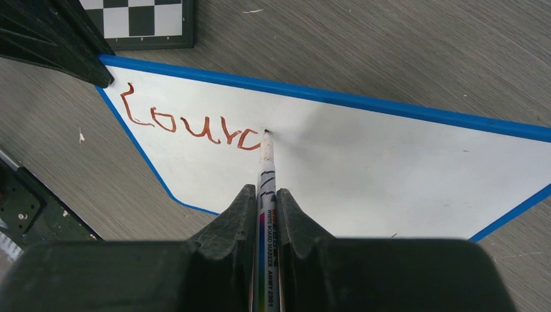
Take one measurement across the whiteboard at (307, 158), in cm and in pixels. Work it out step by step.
Real size: about 29.9 cm
Endpoints: (125, 129), (545, 198)
Apparent size = sqrt((545 - 125)^2 + (198 - 129)^2) = 426 px
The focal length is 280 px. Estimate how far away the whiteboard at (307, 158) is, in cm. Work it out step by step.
Depth = focal length * real size / apparent size = 280 * 29.9 / 426 = 19.7 cm
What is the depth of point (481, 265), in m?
0.032
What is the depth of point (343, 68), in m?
0.320
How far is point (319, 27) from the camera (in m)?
0.320
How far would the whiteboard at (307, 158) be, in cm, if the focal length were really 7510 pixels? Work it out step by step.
Depth = focal length * real size / apparent size = 7510 * 29.9 / 426 = 527.1 cm
